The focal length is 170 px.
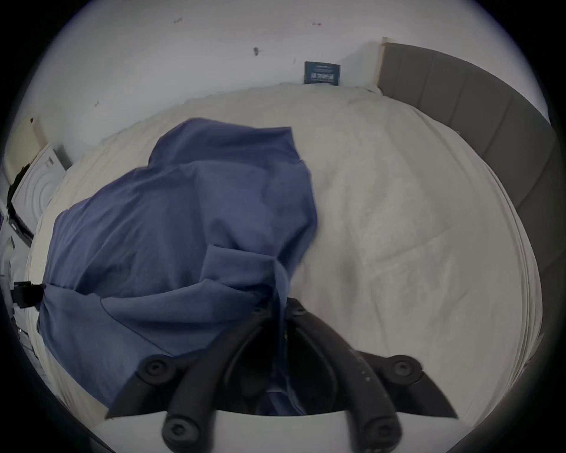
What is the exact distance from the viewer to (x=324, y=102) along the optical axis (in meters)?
0.27

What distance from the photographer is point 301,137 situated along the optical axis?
0.19 metres

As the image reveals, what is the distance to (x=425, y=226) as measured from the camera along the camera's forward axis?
0.12 meters

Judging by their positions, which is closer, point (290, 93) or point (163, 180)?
point (163, 180)

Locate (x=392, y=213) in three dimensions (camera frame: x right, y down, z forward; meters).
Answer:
(0.094, -0.011, 0.124)

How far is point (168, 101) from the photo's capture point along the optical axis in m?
0.55

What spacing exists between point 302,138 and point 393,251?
158mm

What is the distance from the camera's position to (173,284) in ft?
0.39

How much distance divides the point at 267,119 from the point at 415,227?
0.24 m

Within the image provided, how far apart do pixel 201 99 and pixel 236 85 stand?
302mm

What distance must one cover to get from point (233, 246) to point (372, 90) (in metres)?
0.69

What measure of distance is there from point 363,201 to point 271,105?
26.4cm

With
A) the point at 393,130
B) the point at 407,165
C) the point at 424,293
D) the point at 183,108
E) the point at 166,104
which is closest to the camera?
the point at 424,293

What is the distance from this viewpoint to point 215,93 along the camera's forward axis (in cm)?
58.8

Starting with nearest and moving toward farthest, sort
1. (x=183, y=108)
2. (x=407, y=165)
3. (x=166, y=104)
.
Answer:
1. (x=407, y=165)
2. (x=183, y=108)
3. (x=166, y=104)

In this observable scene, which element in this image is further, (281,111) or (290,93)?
(290,93)

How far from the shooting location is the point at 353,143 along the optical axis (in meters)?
0.18

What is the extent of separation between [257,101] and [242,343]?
0.40m

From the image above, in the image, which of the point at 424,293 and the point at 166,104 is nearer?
the point at 424,293

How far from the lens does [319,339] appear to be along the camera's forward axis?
0.06m

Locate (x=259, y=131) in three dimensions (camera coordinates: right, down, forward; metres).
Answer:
(-0.027, -0.111, 0.173)

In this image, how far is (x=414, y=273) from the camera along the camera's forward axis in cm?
10.0

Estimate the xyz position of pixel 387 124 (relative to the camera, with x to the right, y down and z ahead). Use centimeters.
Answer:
(18.1, -17.7, 21.8)
